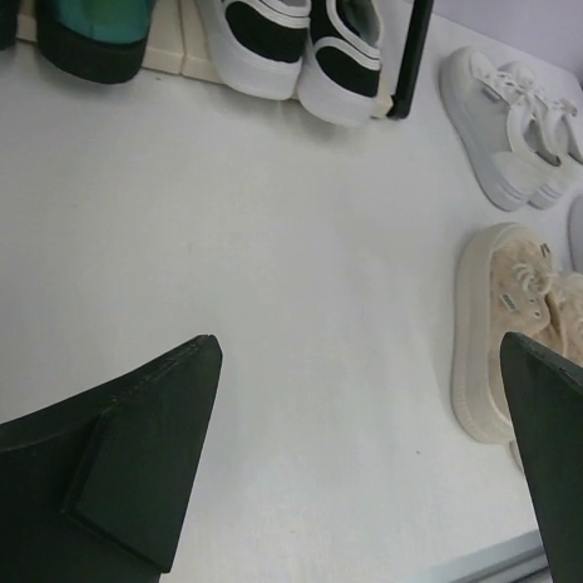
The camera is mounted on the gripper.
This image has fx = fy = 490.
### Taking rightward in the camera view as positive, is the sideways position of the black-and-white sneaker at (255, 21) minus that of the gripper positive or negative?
negative

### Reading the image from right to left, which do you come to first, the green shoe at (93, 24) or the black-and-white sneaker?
the black-and-white sneaker

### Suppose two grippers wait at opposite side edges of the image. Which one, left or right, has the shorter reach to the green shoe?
left

